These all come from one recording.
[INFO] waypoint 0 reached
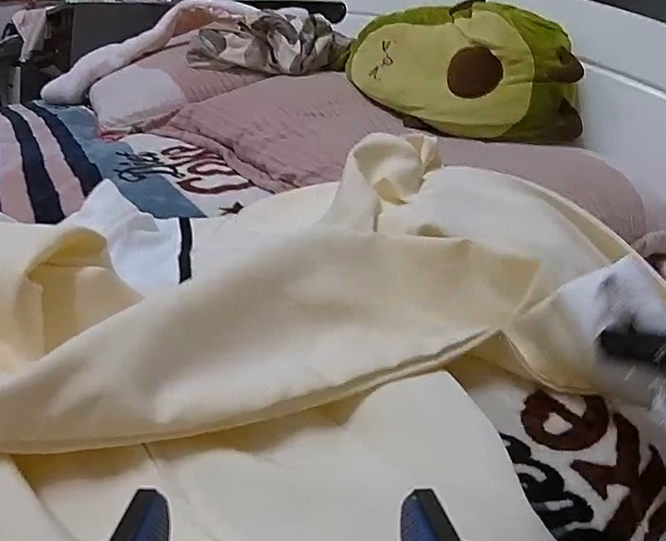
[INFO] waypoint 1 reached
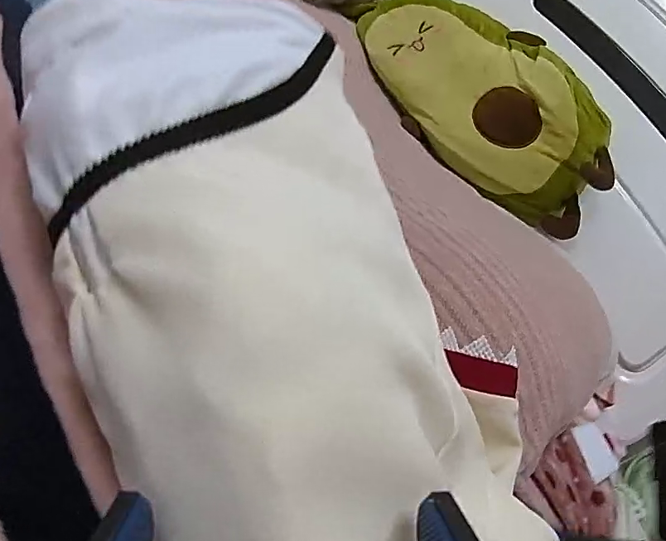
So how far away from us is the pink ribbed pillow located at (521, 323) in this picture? 33.4 cm, roughly.
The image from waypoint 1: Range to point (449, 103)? Maybe 59.1 cm.
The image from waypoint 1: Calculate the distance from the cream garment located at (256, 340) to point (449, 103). About 54.0 cm, straight-line.
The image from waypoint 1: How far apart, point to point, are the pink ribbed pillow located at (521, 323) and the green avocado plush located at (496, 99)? Around 35.6 cm, point to point.
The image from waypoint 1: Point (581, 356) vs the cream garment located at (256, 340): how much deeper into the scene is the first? Point (581, 356) sits 25.8 cm further back.
